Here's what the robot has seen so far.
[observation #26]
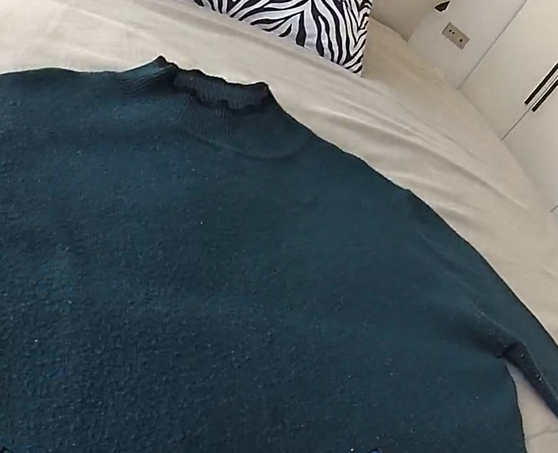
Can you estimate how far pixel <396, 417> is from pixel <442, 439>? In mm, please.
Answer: 44 millimetres
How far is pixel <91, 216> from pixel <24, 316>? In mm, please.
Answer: 70 millimetres
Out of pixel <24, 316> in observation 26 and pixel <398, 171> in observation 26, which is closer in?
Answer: pixel <24, 316> in observation 26
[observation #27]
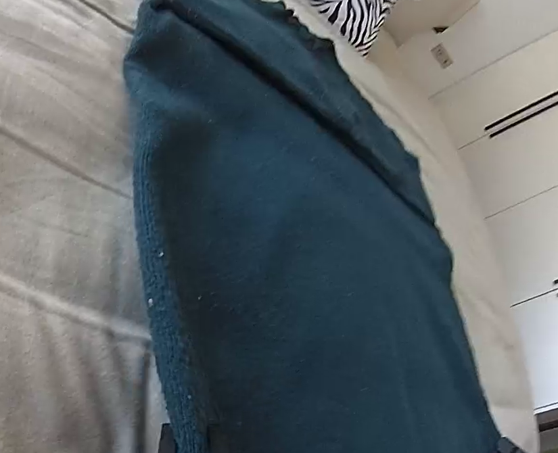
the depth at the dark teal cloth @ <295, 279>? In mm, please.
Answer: 229 millimetres
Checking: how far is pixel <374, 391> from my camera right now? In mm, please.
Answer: 242 millimetres
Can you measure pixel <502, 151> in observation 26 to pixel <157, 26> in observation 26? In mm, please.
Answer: 1035 millimetres
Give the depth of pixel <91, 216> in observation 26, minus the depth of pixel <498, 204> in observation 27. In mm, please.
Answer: -1831 millimetres
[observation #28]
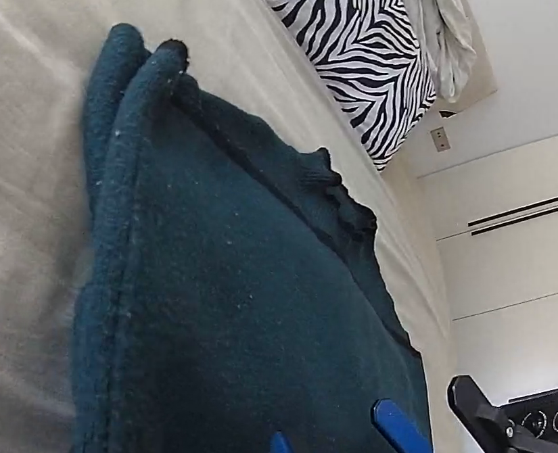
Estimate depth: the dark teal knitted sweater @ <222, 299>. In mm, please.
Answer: 162 millimetres
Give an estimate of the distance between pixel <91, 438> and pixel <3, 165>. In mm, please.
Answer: 77 millimetres
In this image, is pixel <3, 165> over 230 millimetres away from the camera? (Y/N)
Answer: N
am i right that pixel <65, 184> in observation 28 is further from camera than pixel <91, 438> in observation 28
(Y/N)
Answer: Y
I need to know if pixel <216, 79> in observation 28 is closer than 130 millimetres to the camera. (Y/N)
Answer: N
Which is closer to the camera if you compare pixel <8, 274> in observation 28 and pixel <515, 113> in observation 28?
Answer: pixel <8, 274> in observation 28
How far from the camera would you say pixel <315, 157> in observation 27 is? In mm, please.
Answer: 341 millimetres
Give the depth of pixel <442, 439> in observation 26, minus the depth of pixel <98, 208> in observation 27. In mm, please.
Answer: 73 millimetres
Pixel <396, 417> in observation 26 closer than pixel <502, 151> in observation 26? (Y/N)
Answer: Y
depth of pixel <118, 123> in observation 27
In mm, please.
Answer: 186 millimetres
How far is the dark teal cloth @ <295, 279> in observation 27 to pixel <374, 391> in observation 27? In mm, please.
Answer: 89 millimetres
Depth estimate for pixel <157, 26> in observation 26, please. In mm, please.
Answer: 452 millimetres
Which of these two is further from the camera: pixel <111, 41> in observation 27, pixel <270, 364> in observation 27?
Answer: pixel <111, 41> in observation 27
